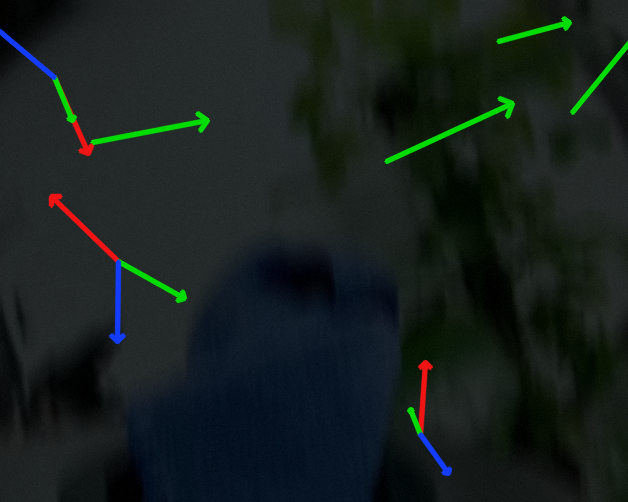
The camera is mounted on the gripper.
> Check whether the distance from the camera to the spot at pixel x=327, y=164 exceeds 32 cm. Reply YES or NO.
YES.
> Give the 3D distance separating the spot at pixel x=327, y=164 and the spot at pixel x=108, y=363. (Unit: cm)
It comes to 100.2 cm.
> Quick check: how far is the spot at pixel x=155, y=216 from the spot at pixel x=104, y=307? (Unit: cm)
The distance is about 38.8 cm.
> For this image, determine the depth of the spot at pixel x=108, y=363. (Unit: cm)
The depth is 68.4 cm.
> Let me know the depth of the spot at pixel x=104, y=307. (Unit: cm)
Its depth is about 70.7 cm.
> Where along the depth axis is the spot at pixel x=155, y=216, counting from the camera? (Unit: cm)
The camera is 77.2 cm from the spot at pixel x=155, y=216.
